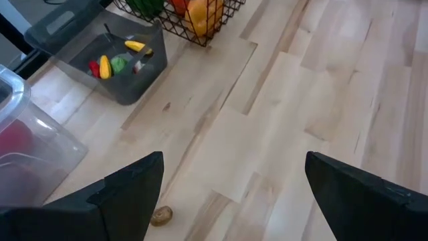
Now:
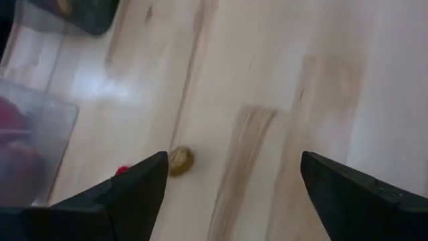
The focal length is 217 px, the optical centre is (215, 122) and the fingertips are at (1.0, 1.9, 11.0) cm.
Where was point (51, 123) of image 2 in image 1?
[57, 154]
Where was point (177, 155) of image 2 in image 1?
[163, 212]
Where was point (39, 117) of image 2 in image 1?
[46, 144]
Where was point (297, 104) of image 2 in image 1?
[243, 200]
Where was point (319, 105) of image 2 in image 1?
[254, 205]
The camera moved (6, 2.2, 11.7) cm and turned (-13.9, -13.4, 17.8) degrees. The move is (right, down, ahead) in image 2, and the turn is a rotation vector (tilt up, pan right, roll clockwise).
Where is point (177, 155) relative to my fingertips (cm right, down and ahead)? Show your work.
In image 1: (163, 212)
Lens distortion: small
Corrected for the turn = (163, 212) rotated by (13.9, 13.4, -17.8) degrees = (235, 158)
Disparity in x = 235 - 177 = 58 px
Pixels from centre = 235 - 215 = 20 px
Depth = (focal length · move right - pixels from centre · move ahead) / disparity = (217 · 6 - 20 · 11.7) / 58 = (1302 - 234) / 58 = 1068 / 58 = 18.4 cm
Right of the camera = (x - centre x) · depth / focal length = (177 - 215) · 18.4 / 217 = -3.2 cm
Down from the camera = (y - centre y) · depth / focal length = (155 - 122) · 18.4 / 217 = 2.8 cm
Offset = (right, down, depth) - fingertips = (-3.2, 2.8, 18.4) - (1.0, 1.9, 11.0) = (-4.2, 0.9, 7.4) cm
Is that point where the fingertips would close? no
